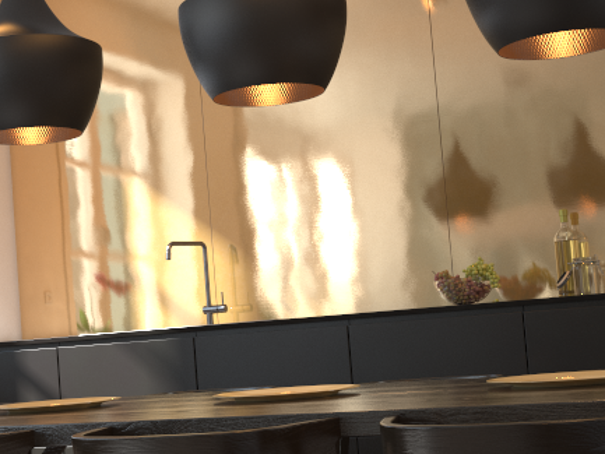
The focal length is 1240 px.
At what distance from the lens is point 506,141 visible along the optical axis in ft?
16.5

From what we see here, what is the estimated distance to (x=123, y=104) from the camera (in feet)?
18.7

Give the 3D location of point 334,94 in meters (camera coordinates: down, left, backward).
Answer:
(-0.56, -0.13, -5.32)

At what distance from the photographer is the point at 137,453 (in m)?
2.14

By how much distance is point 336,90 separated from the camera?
209 inches

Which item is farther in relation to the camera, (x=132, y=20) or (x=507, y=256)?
(x=132, y=20)

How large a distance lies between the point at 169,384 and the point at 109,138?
1465mm

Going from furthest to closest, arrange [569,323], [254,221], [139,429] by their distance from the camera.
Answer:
[254,221], [569,323], [139,429]

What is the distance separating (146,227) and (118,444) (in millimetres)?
3525

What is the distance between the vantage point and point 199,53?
115 inches

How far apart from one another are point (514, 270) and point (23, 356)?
202 centimetres

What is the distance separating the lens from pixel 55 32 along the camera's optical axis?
3148 mm

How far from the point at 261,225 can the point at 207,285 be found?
36 cm

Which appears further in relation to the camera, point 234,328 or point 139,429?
point 234,328

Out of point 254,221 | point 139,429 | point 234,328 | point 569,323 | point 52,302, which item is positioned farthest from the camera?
point 52,302

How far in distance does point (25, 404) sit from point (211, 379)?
4.67 feet

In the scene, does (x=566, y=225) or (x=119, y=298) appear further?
(x=119, y=298)

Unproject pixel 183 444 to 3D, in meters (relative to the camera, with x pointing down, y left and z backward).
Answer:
(0.37, 0.20, -2.11)

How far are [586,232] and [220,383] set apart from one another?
5.02ft

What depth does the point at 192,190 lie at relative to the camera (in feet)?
18.2

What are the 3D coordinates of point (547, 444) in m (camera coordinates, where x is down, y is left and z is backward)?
(0.33, -0.36, -1.88)

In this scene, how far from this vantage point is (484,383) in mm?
2983

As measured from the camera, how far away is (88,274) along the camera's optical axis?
574cm
